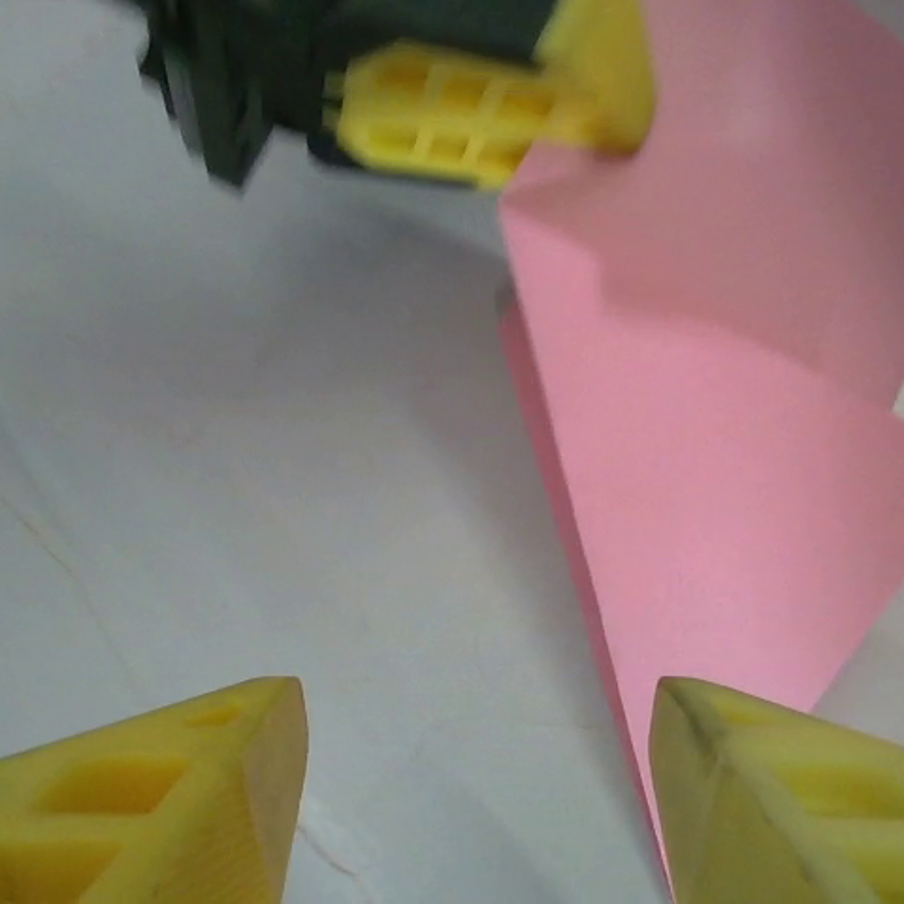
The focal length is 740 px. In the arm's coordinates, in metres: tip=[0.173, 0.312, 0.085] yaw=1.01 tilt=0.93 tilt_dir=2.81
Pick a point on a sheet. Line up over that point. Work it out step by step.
Sheet: pixel (737, 471)
Spot straight below the gripper: (578, 748)
Gap right in the image ≈ 0.040 m
Gap up in the image ≈ 0.058 m
Image right, in the arm's axes = (cos(yaw), sin(yaw)) = (cos(1.01), sin(1.01)) = (0.532, 0.847)
Image up, in the arm's axes = (-sin(yaw), cos(yaw)) = (-0.847, 0.532)
Move = gap right × image right + gap up × image up = 0.040 × (0.532, 0.847) + 0.058 × (-0.847, 0.532) = (-0.028, 0.065) m
Goal = tip + move = (0.173, 0.312) + (-0.028, 0.065) = (0.145, 0.377) m
Distance to move = √((-0.028)² + 0.065²) = 0.071 m
Already lined up (within 0.02 m)? 0.071 ≥ 0.02, so no
